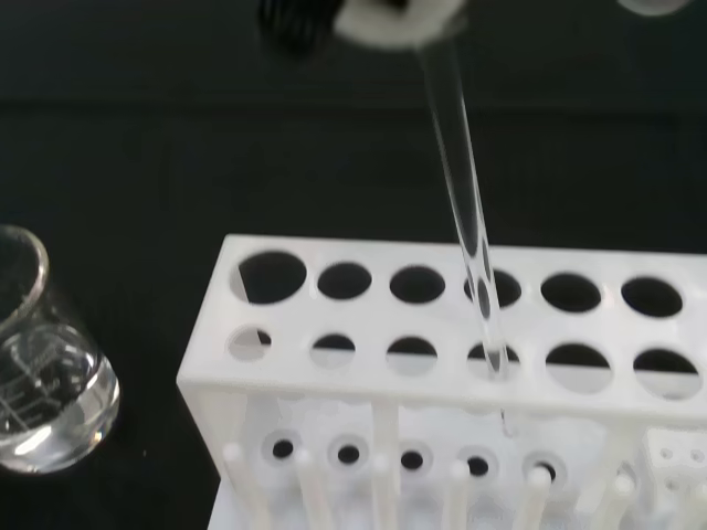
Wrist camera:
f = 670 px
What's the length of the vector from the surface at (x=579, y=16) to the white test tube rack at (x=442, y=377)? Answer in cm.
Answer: 41.3 centimeters.
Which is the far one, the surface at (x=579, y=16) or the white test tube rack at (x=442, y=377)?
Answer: The surface at (x=579, y=16).
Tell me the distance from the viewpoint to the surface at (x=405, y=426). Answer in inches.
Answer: 12.2 inches.
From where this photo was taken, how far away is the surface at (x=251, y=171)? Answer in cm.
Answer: 44.2 centimeters.
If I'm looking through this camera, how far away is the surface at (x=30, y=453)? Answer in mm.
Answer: 297 millimeters.
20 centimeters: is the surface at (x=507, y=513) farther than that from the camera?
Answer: Yes.
